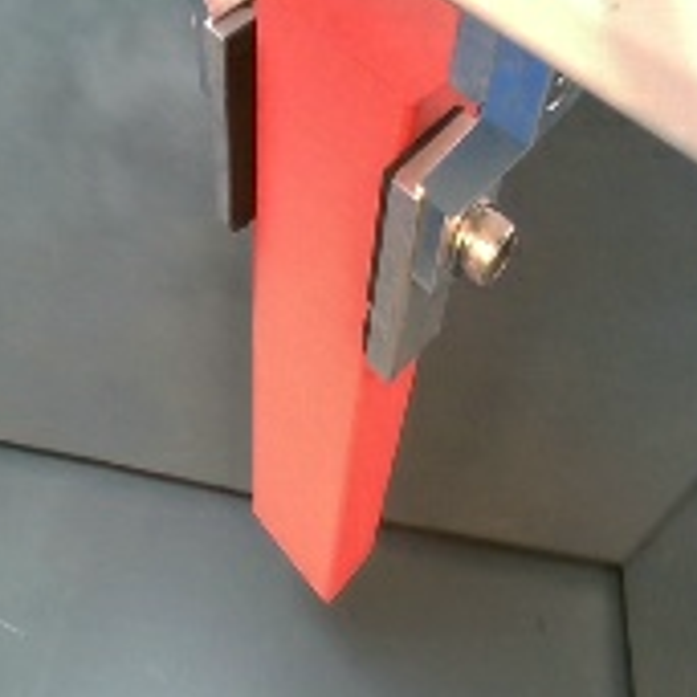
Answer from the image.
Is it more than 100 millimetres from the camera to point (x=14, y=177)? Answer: Yes
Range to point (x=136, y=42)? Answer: 289 millimetres
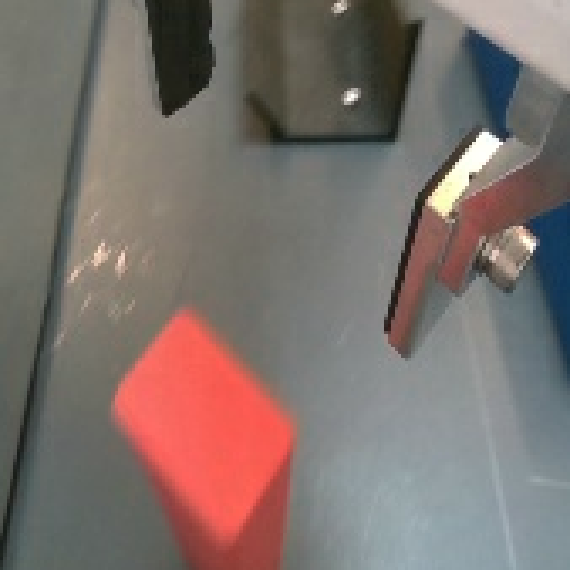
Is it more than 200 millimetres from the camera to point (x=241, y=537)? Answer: No
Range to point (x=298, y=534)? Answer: 263 millimetres
